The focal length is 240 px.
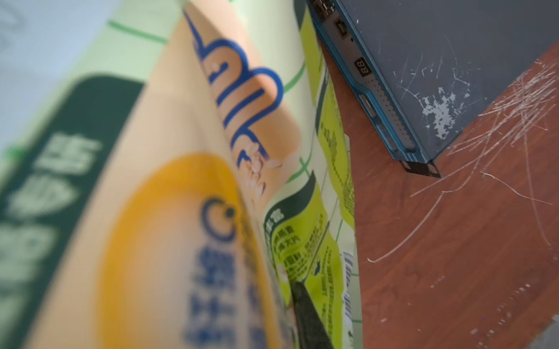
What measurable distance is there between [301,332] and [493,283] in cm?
39.2

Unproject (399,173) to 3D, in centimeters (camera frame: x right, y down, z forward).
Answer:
(13.3, -0.2, 26.9)

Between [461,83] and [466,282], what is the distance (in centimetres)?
23.5

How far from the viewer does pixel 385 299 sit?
0.284 metres

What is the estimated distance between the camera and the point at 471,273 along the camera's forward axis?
316 millimetres

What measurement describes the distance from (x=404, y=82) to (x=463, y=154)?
147mm

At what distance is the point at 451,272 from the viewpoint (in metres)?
0.307

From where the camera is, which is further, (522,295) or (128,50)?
(522,295)

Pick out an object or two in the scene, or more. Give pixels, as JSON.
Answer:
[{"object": "pouch", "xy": [129, 211]}]

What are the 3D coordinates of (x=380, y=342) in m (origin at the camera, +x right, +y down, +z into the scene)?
(0.116, 0.180, 0.289)

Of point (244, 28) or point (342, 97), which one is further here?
point (342, 97)

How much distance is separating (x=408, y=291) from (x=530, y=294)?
21.0 centimetres

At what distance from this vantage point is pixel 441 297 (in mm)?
307

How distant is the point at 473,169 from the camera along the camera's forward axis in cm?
29.7

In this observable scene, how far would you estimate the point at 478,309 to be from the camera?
12.88 inches

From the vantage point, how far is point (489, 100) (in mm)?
235

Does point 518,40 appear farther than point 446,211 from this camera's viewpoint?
No

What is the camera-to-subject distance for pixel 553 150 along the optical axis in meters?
0.330
